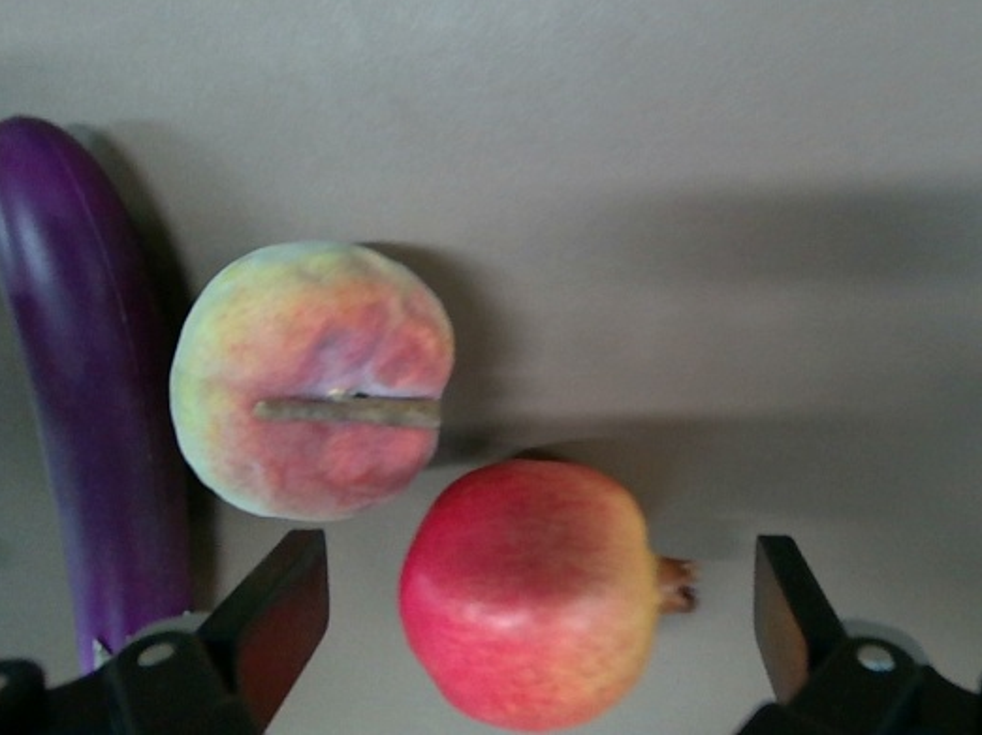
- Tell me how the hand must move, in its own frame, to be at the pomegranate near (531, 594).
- 0.6 cm left, 2.3 cm down, 2.2 cm forward
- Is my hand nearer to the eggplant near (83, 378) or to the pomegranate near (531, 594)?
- The pomegranate
